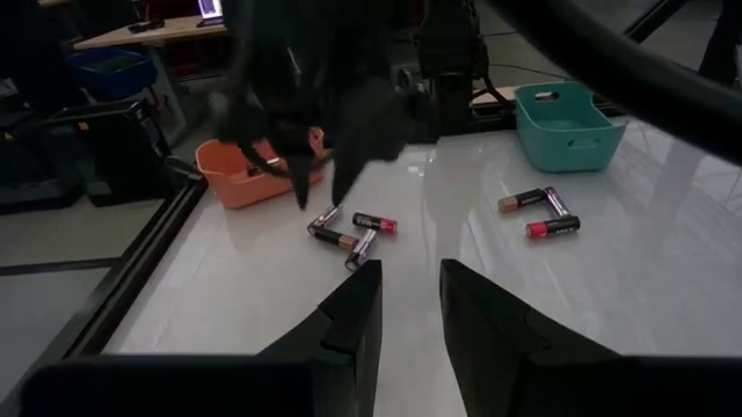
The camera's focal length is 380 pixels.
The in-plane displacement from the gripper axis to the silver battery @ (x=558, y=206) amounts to 18 cm to the right and 7 cm down.
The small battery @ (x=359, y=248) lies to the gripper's left.
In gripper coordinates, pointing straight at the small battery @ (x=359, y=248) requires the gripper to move down.
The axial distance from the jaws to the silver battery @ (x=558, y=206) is 27 cm.
